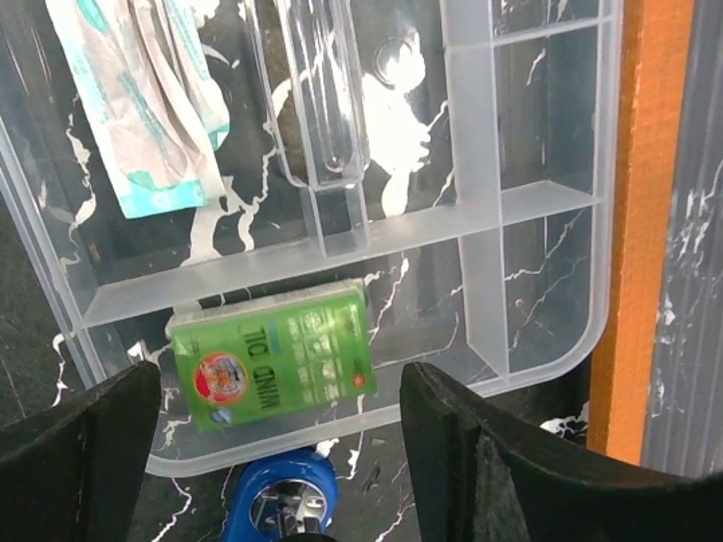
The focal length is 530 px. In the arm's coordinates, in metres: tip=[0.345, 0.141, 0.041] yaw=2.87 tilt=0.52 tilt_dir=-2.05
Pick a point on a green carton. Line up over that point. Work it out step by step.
Green carton: pixel (282, 353)
Going straight down, the gripper lands at: (278, 366)
Offset right in the picture ≈ 0.001 m
Offset up in the picture ≈ 0.003 m
Picture right, in the arm's axes = (cos(yaw), sin(yaw)) = (cos(2.87), sin(2.87)) = (-0.963, 0.268)
Picture up, in the arm's axes = (-sin(yaw), cos(yaw)) = (-0.268, -0.963)
Move = offset right · picture right + offset up · picture up = 0.001 · (-0.963, 0.268) + 0.003 · (-0.268, -0.963) = (-0.002, -0.003) m
Target = tip + move = (0.345, 0.141) + (-0.002, -0.003) = (0.343, 0.138) m
Distance to move = √((-0.002)² + (-0.003)²) = 0.004 m
Lined up before moving (within 0.02 m)? 0.004 < 0.02, so yes
